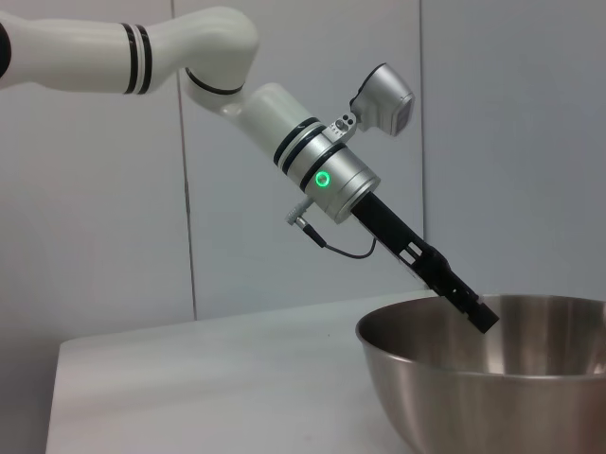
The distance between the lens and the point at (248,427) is 50 centimetres.
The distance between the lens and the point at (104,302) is 83 centimetres.
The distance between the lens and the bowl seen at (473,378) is 36 centimetres.
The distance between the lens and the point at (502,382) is 35 centimetres.
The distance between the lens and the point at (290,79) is 89 centimetres.
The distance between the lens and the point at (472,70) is 85 centimetres.
